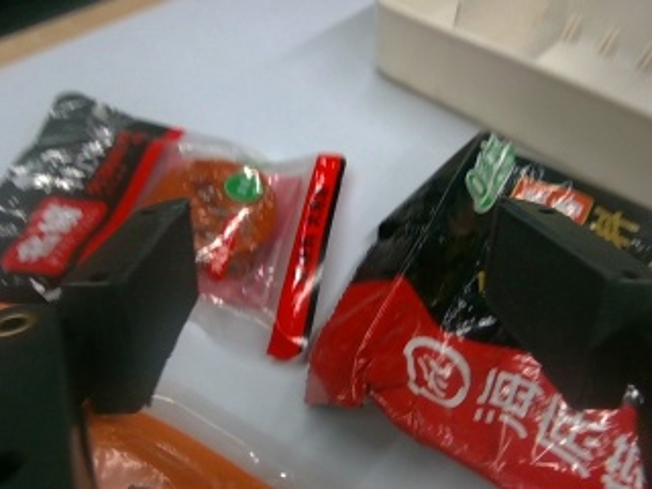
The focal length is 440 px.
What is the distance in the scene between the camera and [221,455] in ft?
0.486

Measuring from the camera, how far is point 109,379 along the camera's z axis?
71 millimetres

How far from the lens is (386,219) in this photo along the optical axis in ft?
0.668

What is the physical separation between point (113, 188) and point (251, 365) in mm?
108

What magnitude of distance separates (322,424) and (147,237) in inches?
4.26

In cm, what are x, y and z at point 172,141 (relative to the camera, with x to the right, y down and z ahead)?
(-8.0, -5.3, 22.7)

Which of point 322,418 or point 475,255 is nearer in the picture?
point 322,418

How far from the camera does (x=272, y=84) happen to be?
11.05 inches

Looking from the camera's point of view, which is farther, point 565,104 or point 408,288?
point 565,104

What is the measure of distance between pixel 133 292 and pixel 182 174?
14.6 cm

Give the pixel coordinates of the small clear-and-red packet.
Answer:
[239,219]

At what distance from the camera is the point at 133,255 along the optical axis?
7.5 cm

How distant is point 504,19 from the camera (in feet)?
0.918

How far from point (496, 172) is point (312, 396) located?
0.128m

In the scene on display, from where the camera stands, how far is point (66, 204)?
0.201 metres

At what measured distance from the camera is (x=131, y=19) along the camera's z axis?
0.327 metres

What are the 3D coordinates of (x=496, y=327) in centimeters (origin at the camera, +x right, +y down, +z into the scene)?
(6.2, 3.0, 16.3)

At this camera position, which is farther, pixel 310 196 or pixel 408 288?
pixel 310 196
